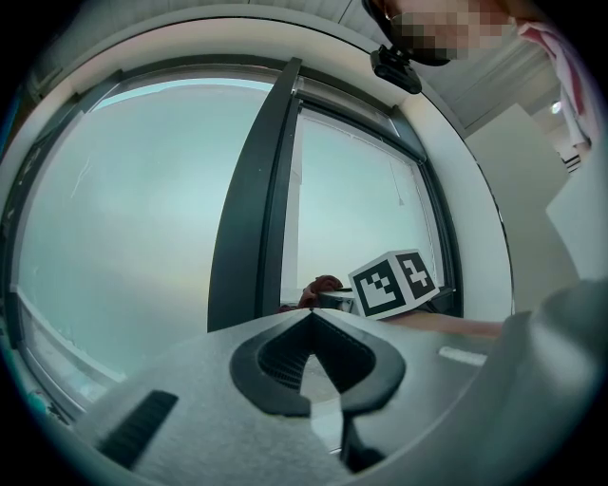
the surface at 259,227–the surface at 231,200 distance	7.4 cm
the surface at 421,164 z distance from camera	67.5 cm
depth at the surface at 259,227	24.6 cm
farthest of the surface at 362,341 and the surface at 235,125	The surface at 235,125
sensor-to-surface at 231,200 distance	23.9 cm
the surface at 421,164 to the surface at 235,125 dist	99.0 cm
d(the surface at 299,161, the surface at 320,161)	8.4 cm
sensor-to-surface at 320,161 distance	48.6 cm
